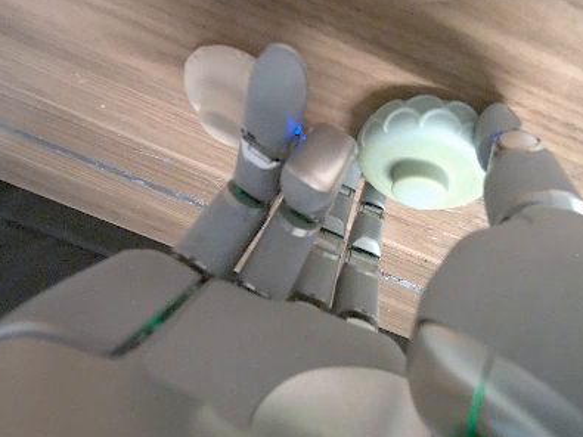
Q: If I'm looking through this camera, how far away is the surface at (127, 9) in inches? Return JSON.
A: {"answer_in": 6.4}
Q: Say the depth of the surface at (332, 99). Answer in inches. Return JSON.
A: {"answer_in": 6.1}
Q: what depth is the surface at (30, 163) at
Answer in inches. Return JSON.
A: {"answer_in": 17.6}
Q: For this image, determine the depth of the surface at (580, 40). Answer in inches. Return JSON.
A: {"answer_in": 3.6}
Q: I'd like to know which is nearer the camera: the surface at (421, 24) or the surface at (30, 213). Return JSON.
A: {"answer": "surface at (421, 24)"}
Q: depth from camera for the surface at (297, 16)
Answer in inches. Return JSON.
A: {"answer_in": 5.0}
Q: Measure the surface at (127, 9) to the surface at (297, 16), straight line. Answer in inches. Return JSON.
A: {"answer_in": 3.3}
